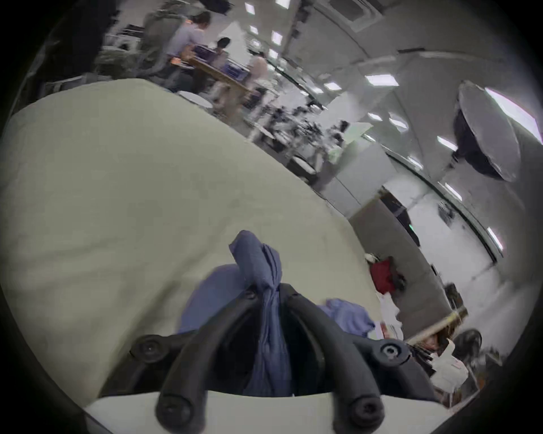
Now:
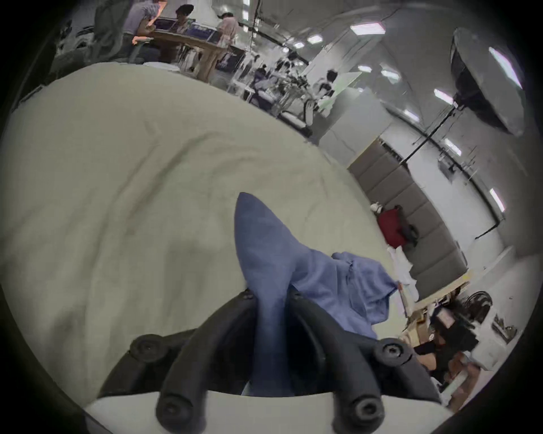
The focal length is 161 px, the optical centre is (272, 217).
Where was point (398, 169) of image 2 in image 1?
[394, 223]
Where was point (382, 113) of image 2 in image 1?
[387, 164]
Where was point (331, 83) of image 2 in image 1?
[342, 133]
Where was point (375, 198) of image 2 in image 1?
[370, 249]
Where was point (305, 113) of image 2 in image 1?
[315, 160]
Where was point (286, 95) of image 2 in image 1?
[299, 138]
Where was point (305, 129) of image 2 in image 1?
[313, 175]
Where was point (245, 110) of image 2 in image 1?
[267, 164]
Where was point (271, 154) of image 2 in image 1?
[286, 213]
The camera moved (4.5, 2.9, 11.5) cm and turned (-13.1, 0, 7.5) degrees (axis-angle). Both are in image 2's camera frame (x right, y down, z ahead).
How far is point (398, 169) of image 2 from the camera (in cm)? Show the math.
Same point in image 1: (394, 223)
Lens distortion: too large to triangulate
Depth by eye ≈ 83.8 cm
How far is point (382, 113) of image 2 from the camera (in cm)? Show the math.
Same point in image 1: (387, 164)
Lens distortion: too large to triangulate
Depth by eye ≈ 230.2 cm
